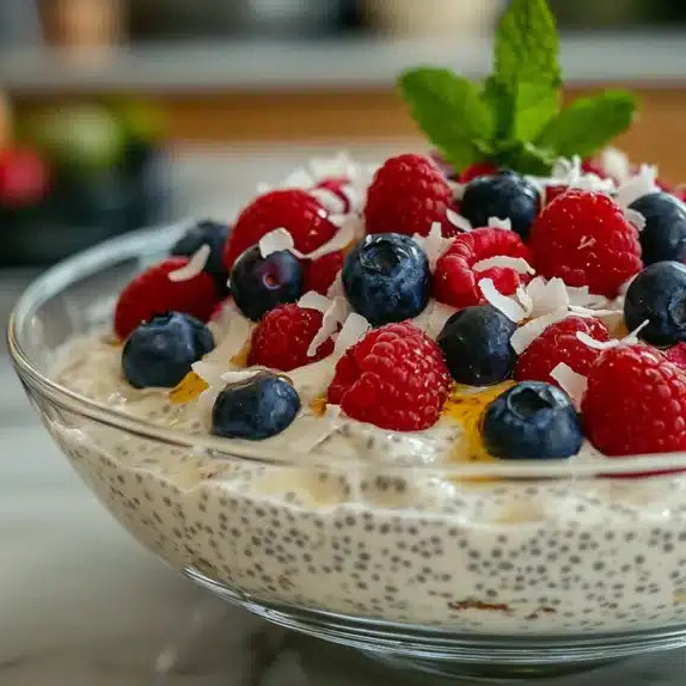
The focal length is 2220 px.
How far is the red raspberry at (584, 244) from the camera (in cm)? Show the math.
Opposite edges: (531, 227), (642, 266)
True size ~ 2.1 cm
Apparent size = sqrt((642 - 531)**2 + (266 - 227)**2) = 118 px
Depth = focal length * true size / apparent size = 2220 * 2.1 / 118 = 39.5 cm
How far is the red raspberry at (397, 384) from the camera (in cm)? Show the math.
Opposite edges: (328, 387), (451, 387)
True size ~ 2.0 cm
Apparent size = 451 - 328 = 123 px
Depth = focal length * true size / apparent size = 2220 * 2.0 / 123 = 36.1 cm
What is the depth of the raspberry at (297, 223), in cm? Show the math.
Opposite edges: (225, 250), (338, 228)
True size ~ 2.1 cm
Apparent size = sqrt((338 - 225)**2 + (250 - 228)**2) = 115 px
Depth = focal length * true size / apparent size = 2220 * 2.1 / 115 = 40.5 cm
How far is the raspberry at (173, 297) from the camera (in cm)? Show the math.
Opposite edges: (113, 321), (221, 297)
True size ~ 2.1 cm
Apparent size = sqrt((221 - 113)**2 + (321 - 297)**2) = 111 px
Depth = focal length * true size / apparent size = 2220 * 2.1 / 111 = 42.0 cm
